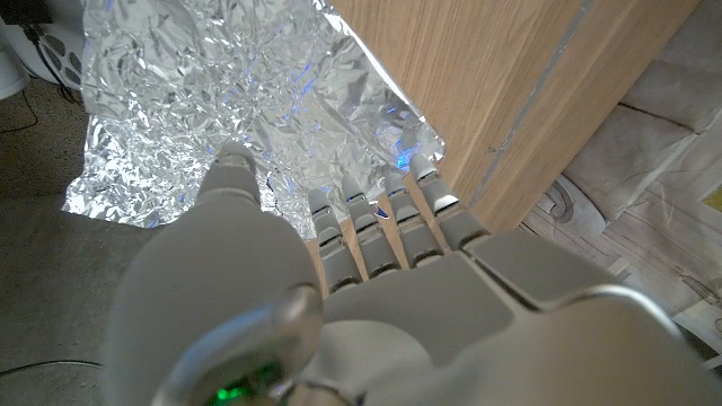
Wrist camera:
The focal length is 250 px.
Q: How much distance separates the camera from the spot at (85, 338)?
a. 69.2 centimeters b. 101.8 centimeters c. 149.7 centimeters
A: a. 69.2 centimeters
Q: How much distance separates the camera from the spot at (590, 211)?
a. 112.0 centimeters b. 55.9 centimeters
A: b. 55.9 centimeters
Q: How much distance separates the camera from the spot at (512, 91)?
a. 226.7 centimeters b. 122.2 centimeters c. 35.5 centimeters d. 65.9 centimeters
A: c. 35.5 centimeters
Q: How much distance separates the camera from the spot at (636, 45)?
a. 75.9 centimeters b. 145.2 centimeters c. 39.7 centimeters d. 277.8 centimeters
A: c. 39.7 centimeters
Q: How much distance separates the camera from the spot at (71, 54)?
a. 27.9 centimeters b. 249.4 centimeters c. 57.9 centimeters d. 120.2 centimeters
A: c. 57.9 centimeters
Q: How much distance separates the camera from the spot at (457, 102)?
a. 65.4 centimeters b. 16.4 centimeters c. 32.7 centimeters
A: c. 32.7 centimeters
